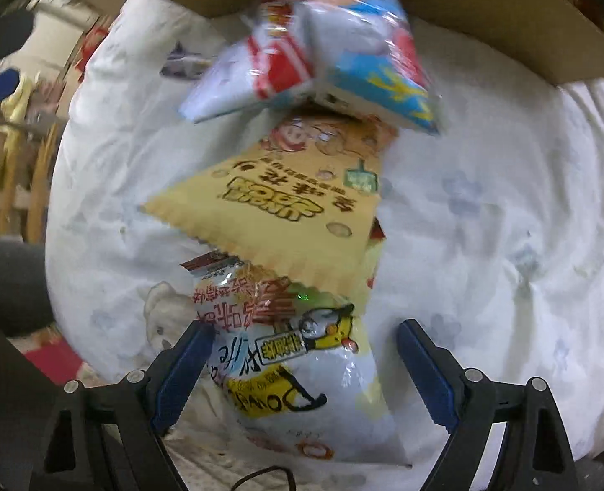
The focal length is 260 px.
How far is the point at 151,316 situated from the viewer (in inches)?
5.41

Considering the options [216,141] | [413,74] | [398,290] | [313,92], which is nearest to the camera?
[413,74]

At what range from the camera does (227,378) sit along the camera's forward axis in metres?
0.092

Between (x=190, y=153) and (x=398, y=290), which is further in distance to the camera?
(x=190, y=153)

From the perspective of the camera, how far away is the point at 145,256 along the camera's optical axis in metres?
0.140

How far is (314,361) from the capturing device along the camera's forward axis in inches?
3.22

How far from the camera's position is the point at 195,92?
7.6cm

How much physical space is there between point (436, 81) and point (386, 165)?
0.202 feet

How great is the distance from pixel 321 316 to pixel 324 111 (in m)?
0.085

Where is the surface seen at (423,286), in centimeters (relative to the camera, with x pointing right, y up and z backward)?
(5.4, -1.8, -10.6)

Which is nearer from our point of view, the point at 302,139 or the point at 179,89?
the point at 302,139

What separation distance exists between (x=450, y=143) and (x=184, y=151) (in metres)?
0.146

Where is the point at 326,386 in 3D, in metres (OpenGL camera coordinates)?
(0.009, -0.049, -0.080)

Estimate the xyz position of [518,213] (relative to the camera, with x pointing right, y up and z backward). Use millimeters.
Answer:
(107, 17, -94)

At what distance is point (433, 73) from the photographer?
0.343ft

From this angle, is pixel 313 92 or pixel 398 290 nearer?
pixel 313 92

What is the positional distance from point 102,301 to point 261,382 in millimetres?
153

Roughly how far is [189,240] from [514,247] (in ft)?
0.555

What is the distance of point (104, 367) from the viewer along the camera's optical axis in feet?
0.499

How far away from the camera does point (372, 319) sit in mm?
111

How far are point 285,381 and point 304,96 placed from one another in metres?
0.104

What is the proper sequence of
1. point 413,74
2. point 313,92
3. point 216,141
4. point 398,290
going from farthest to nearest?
point 216,141 → point 398,290 → point 313,92 → point 413,74

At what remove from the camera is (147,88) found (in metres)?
0.146
